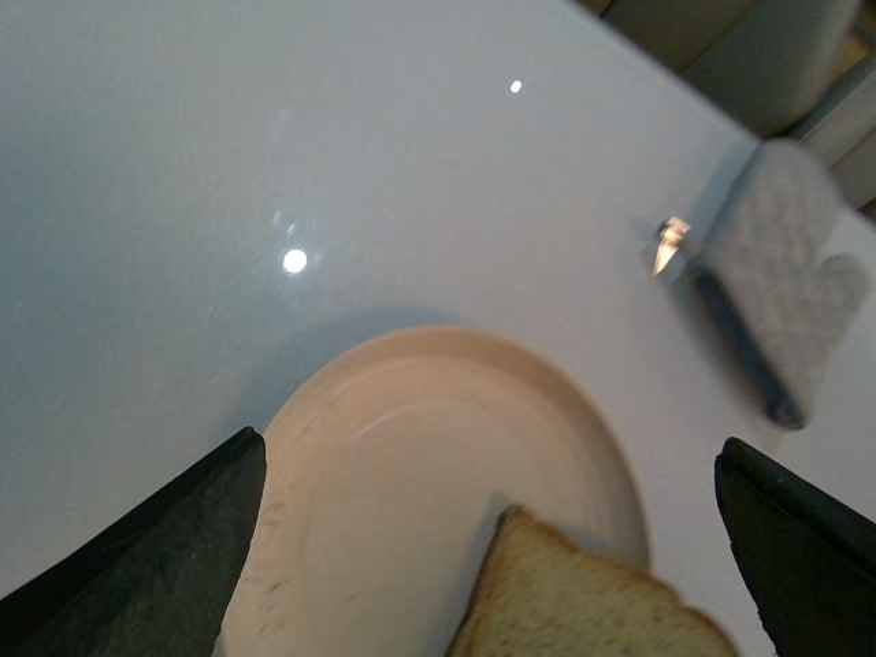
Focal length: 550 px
### What vertical correction in the tool frame aligns the tool tip with the plate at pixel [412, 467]? Give it in cm. Count down as positive.
13.5

### Robot, how far forward along the tool axis is the bread from your fingertips? Give it in cm.
8.0

### My hand camera: how far up or down to the bread from my aim? Give it in cm. Count down as positive.
16.9

### how far sideways is the bread from the tool tip
Give it in cm. Count left as positive.
-5.6

